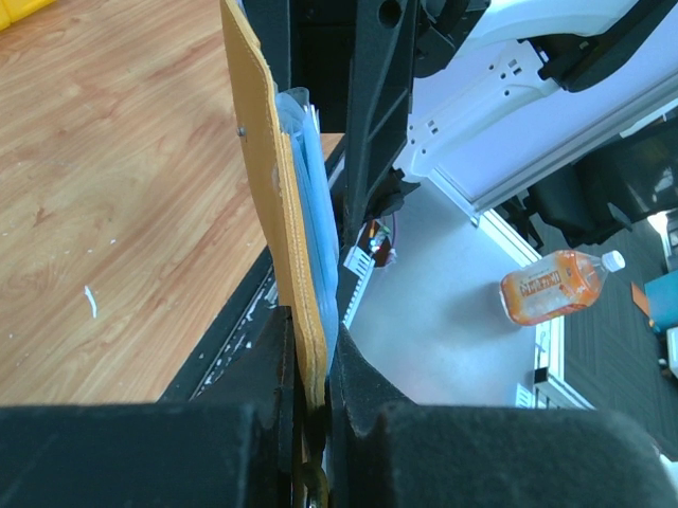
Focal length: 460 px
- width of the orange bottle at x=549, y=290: 4.0 inches
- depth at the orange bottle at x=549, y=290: 30.5 inches
